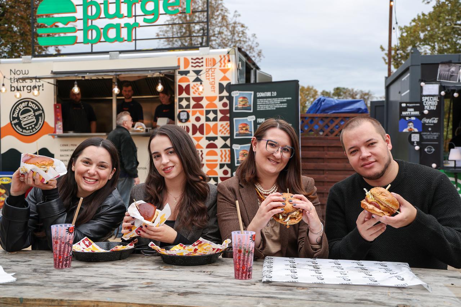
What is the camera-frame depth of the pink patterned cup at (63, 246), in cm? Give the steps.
Opposite edges: (61, 224), (65, 268)
Real span parallel to the image plane ≈ 21.4 cm
Span in the image = sqrt((65 - 61)^2 + (268 - 224)^2) = 44 px
Focal length ≈ 400 px
Distance from the camera = focal length * real span / span in the image = 400 * 21.4 / 44 = 194.5 cm
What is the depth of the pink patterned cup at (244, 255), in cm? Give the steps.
Opposite edges: (243, 230), (243, 280)
Real span parallel to the image plane ≈ 21.4 cm
Span in the image = 280 - 230 = 50 px
Distance from the camera = focal length * real span / span in the image = 400 * 21.4 / 50 = 171.2 cm
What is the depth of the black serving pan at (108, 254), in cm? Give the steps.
Opposite edges: (72, 253), (133, 250)
Real span parallel to the image plane ≈ 32.0 cm
Span in the image = sqrt((133 - 72)^2 + (253 - 250)^2) = 61 px
Distance from the camera = focal length * real span / span in the image = 400 * 32.0 / 61 = 209.8 cm
